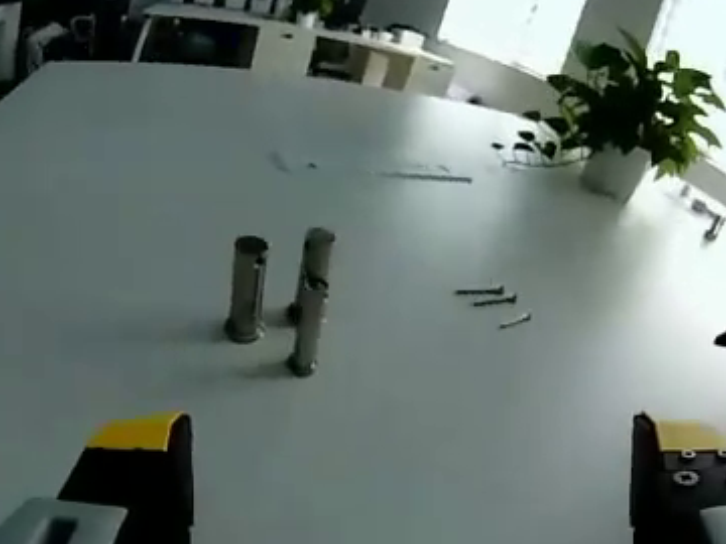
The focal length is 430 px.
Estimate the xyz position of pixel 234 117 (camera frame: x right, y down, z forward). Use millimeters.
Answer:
(-202, -234, 612)

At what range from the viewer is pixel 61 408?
0.590ft

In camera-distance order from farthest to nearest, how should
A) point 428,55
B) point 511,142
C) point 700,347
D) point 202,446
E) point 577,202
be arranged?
1. point 428,55
2. point 511,142
3. point 577,202
4. point 700,347
5. point 202,446

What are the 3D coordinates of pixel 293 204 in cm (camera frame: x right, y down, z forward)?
(-7.1, -6.7, 42.5)

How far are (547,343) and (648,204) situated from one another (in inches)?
31.30

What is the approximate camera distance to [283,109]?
0.708 metres

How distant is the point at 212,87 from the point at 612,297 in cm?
76.0

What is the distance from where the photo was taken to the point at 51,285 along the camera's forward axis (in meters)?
0.244

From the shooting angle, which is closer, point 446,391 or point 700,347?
point 446,391

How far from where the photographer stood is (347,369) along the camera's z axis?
0.867 feet

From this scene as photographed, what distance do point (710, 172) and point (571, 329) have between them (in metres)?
2.406

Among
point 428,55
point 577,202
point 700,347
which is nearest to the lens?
point 700,347

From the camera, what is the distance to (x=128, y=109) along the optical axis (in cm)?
54.7

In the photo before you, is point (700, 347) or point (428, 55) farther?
point (428, 55)

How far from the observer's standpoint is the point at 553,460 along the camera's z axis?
230 millimetres

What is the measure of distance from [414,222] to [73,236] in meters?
0.340

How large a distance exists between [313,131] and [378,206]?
24.3 centimetres

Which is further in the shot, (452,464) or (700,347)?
(700,347)

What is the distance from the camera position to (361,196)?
480mm

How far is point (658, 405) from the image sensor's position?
0.285 metres

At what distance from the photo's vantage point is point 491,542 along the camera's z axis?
18.0 centimetres

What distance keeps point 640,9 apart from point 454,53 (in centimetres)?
204.8

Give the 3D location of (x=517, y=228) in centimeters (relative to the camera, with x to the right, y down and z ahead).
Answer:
(19.6, -5.4, 51.8)
